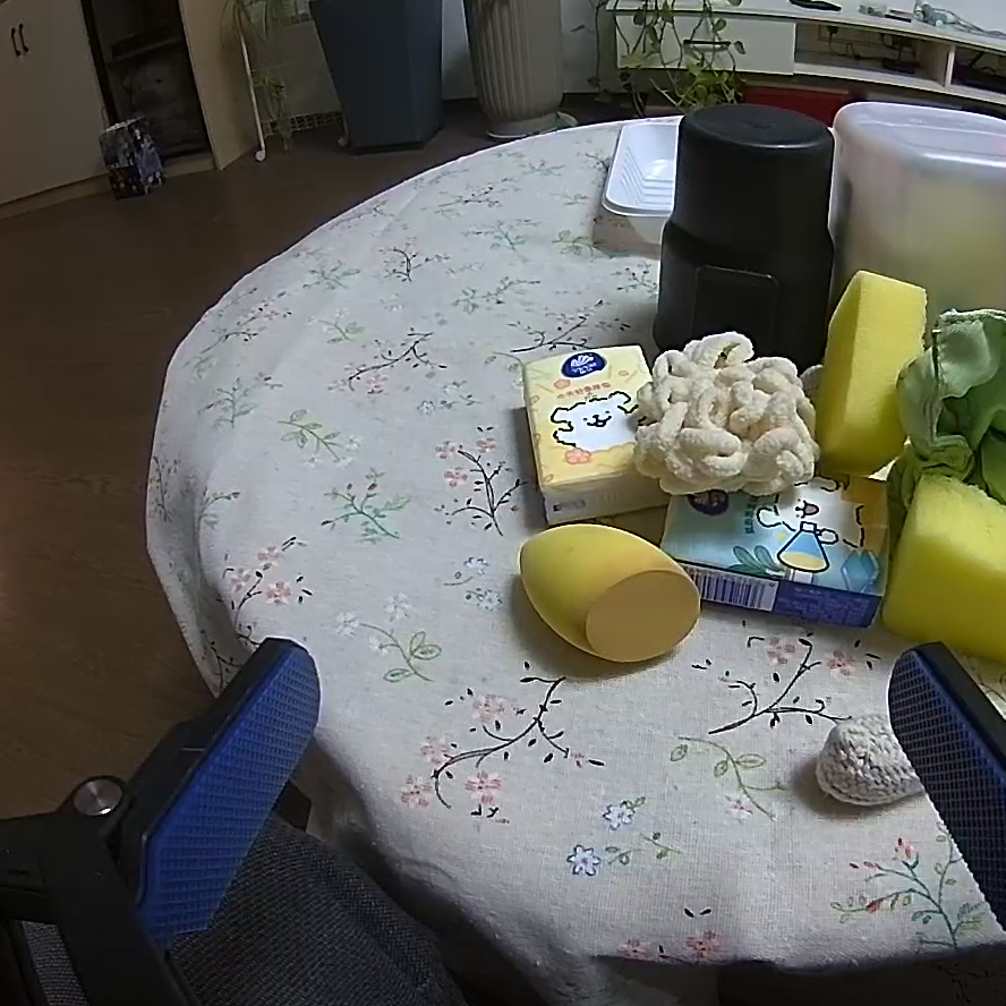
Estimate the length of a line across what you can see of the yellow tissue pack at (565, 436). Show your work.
Physical size ≈ 3.8 cm
Edge pixels: (529, 442), (631, 427)
Size in the image = sqrt((631 - 529)^2 + (442 - 427)^2) = 103 px
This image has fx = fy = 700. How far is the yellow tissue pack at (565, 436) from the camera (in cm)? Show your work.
Distance from the camera = focal length * physical size / size in the image = 700 * 3.8 / 103 = 25.8 cm
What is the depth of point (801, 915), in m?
0.15
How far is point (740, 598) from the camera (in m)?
0.22
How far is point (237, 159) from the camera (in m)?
2.14
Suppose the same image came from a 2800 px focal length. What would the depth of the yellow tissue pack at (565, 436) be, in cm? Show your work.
Distance from the camera = focal length * physical size / size in the image = 2800 * 3.8 / 103 = 103.3 cm
